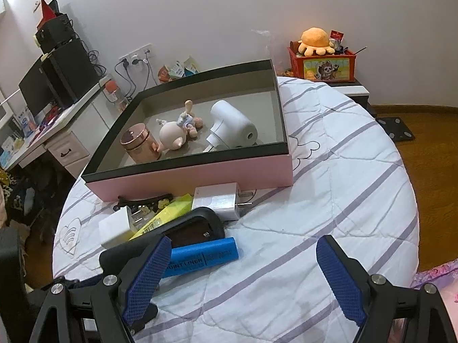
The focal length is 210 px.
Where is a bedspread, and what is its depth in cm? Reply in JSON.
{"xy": [313, 221], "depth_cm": 18.6}
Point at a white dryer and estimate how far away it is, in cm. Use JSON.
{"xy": [234, 126], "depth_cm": 23.3}
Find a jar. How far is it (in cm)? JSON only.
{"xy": [137, 147], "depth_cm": 26.1}
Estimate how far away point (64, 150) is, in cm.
84.6
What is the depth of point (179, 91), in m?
0.37
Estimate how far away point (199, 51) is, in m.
1.01
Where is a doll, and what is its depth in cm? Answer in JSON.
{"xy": [178, 130], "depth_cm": 28.1}
